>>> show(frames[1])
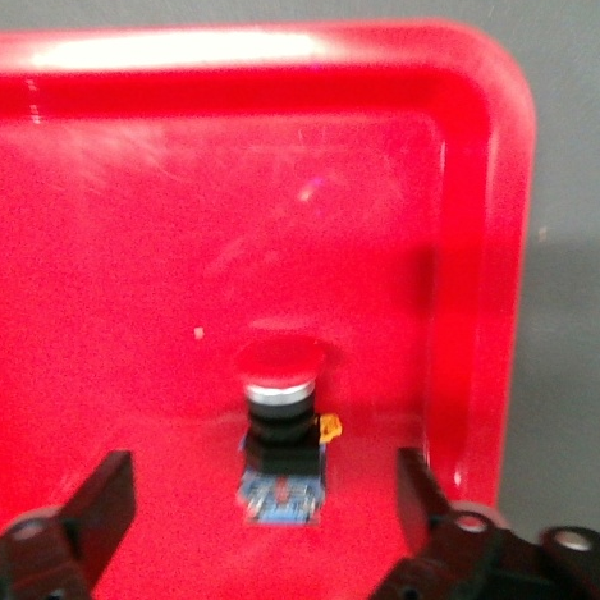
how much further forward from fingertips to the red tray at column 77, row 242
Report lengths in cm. 5.2cm
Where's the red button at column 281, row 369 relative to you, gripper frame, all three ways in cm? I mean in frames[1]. Right 0.3cm, up 3.2cm, forward 3.2cm
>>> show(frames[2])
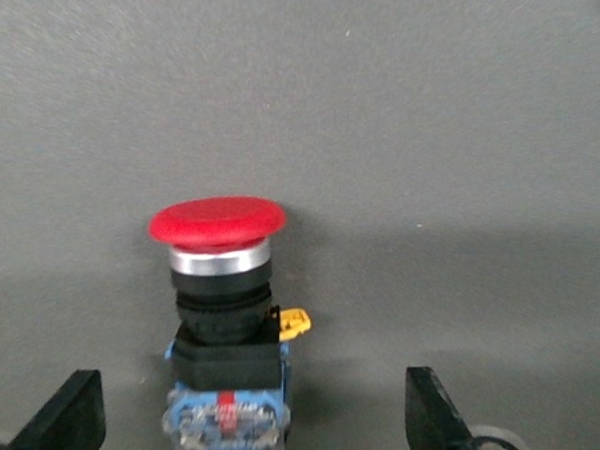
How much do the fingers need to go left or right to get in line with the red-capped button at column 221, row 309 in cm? Left 0.8cm
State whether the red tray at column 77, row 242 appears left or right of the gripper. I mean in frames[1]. Left
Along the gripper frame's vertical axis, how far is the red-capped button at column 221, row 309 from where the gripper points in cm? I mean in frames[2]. Up 3.6cm
